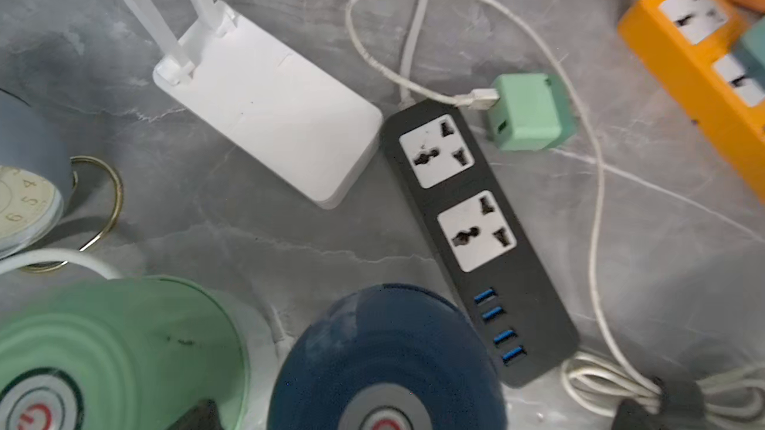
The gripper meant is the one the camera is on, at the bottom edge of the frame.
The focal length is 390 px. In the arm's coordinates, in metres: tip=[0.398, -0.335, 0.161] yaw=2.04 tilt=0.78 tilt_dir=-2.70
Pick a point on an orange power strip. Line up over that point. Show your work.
Orange power strip: pixel (745, 135)
Where the gripper would land: (421, 399)
Error right in the picture ~ 0.205 m
Error up in the picture ~ 0.127 m
Picture right, in the arm's axes = (cos(yaw), sin(yaw)) = (cos(2.04), sin(2.04)) = (-0.452, 0.892)
Picture up, in the arm's axes = (-sin(yaw), cos(yaw)) = (-0.892, -0.452)
Move = error right * picture right + error up * picture up = 0.205 * (-0.452, 0.892) + 0.127 * (-0.892, -0.452) = (-0.206, 0.125) m
Goal = tip + move = (0.398, -0.335) + (-0.206, 0.125) = (0.192, -0.210) m
Length of the move = sqrt((-0.206)**2 + 0.125**2) = 0.241 m
Lined up to begin with (within 0.02 m)? 0.241 >= 0.02, so no
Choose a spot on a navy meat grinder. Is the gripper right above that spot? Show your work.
Navy meat grinder: pixel (385, 419)
Where the gripper would land: (421, 399)
Error right in the picture ~ -0.012 m
Error up in the picture ~ -0.005 m
Picture right, in the arm's axes = (cos(yaw), sin(yaw)) = (cos(2.04), sin(2.04)) = (-0.452, 0.892)
Picture up, in the arm's axes = (-sin(yaw), cos(yaw)) = (-0.892, -0.452)
Move = error right * picture right + error up * picture up = -0.012 * (-0.452, 0.892) + (-0.005) * (-0.892, -0.452) = (0.010, -0.008) m
Goal = tip + move = (0.398, -0.335) + (0.010, -0.008) = (0.408, -0.343) m
Length of the move = sqrt(0.010**2 + (-0.008)**2) = 0.013 m
Lined up (within 0.02 m)? 0.013 < 0.02, so yes
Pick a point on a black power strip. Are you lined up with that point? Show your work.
Black power strip: pixel (479, 237)
Where the gripper would land: (421, 399)
Error right in the picture ~ 0.034 m
Error up in the picture ~ 0.066 m
Picture right, in the arm's axes = (cos(yaw), sin(yaw)) = (cos(2.04), sin(2.04)) = (-0.452, 0.892)
Picture up, in the arm's axes = (-sin(yaw), cos(yaw)) = (-0.892, -0.452)
Move = error right * picture right + error up * picture up = 0.034 * (-0.452, 0.892) + 0.066 * (-0.892, -0.452) = (-0.074, 0.000) m
Goal = tip + move = (0.398, -0.335) + (-0.074, 0.000) = (0.324, -0.335) m
Length of the move = sqrt((-0.074)**2 + 0.000**2) = 0.074 m
Lined up (within 0.02 m)? 0.074 >= 0.02, so no
